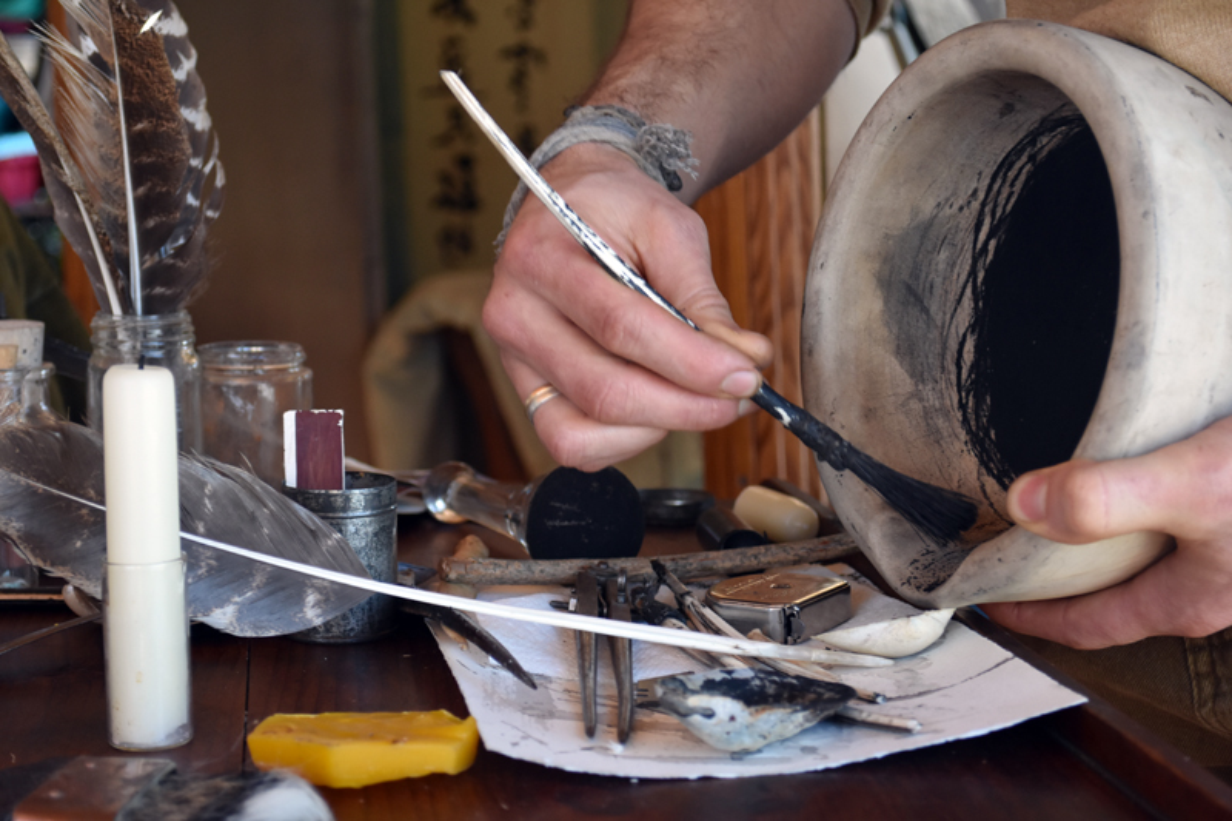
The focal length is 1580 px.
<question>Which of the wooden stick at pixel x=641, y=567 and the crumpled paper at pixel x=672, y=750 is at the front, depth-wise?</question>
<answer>crumpled paper</answer>
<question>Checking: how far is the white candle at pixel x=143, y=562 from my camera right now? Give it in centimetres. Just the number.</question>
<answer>52.8</answer>
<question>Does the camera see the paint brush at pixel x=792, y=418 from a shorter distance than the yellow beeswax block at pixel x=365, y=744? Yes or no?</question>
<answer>No</answer>
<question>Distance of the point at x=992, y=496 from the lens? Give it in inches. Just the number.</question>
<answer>25.5</answer>
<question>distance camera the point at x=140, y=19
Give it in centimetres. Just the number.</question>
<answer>71.7</answer>
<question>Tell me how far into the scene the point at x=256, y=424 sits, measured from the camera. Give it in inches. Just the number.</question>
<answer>31.7</answer>
